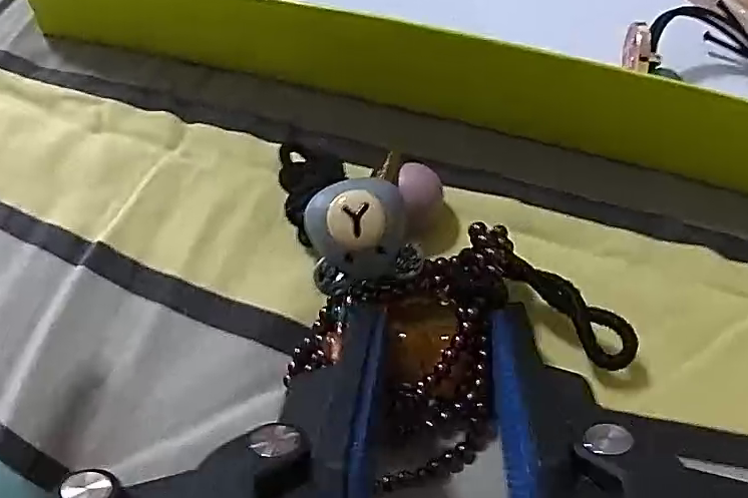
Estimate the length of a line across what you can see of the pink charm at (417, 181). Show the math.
True size ≈ 1.4 cm
Opposite edges: (410, 162), (432, 217)
Size in pixels = sqrt((432 - 410)^2 + (217 - 162)^2) = 59 px
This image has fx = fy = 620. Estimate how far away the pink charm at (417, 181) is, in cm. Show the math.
Depth = focal length * true size / size in pixels = 620 * 1.4 / 59 = 14.7 cm
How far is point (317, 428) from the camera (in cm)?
8.2
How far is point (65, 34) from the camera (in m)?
0.187
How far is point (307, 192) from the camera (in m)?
0.143
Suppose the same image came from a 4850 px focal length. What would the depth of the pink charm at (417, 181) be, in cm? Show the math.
Depth = focal length * true size / size in pixels = 4850 * 1.4 / 59 = 115.1 cm
